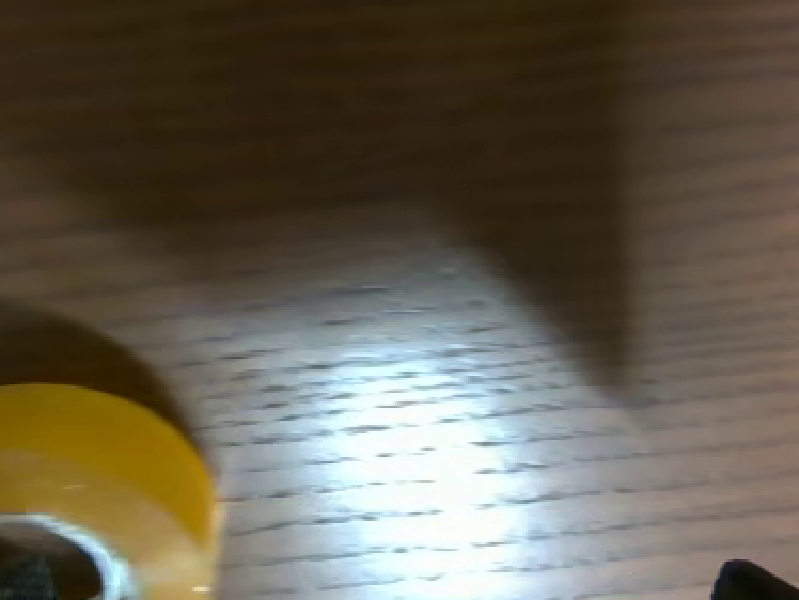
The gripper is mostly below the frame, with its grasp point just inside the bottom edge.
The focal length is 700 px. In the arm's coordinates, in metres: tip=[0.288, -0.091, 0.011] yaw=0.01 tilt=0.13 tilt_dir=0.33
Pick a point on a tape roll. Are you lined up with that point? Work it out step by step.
Tape roll: pixel (48, 468)
Going straight down, the gripper lands at: (349, 490)
Offset right in the image: about -0.042 m
Offset up in the image: about 0.018 m
Image right, in the arm's axes = (cos(yaw), sin(yaw)) = (cos(0.01), sin(0.01)) = (1.000, 0.010)
Image up, in the arm's axes = (-sin(yaw), cos(yaw)) = (-0.010, 1.000)
Move = offset right * image right + offset up * image up = -0.042 * (1.000, 0.010) + 0.018 * (-0.010, 1.000) = (-0.042, 0.018) m
Target = tip + move = (0.288, -0.091) + (-0.042, 0.018) = (0.246, -0.073) m
Distance to move = sqrt((-0.042)^2 + 0.018^2) = 0.046 m
Lined up (within 0.02 m)? 0.046 >= 0.02, so no
